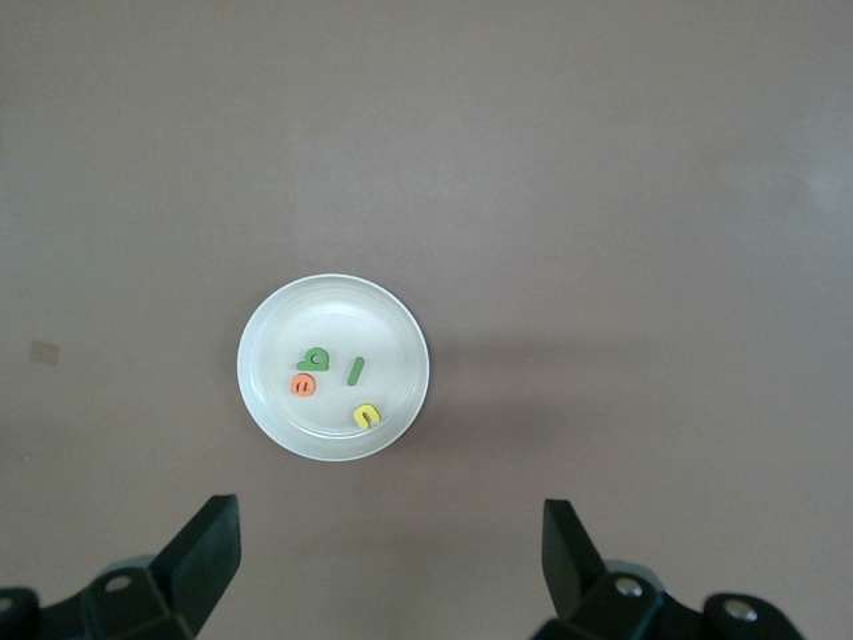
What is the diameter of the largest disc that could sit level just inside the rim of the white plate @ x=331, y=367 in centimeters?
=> 18.7
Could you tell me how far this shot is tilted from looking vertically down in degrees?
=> 6
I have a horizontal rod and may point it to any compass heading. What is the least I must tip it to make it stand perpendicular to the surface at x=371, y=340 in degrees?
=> 90
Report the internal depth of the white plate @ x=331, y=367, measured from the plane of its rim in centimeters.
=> 2.0
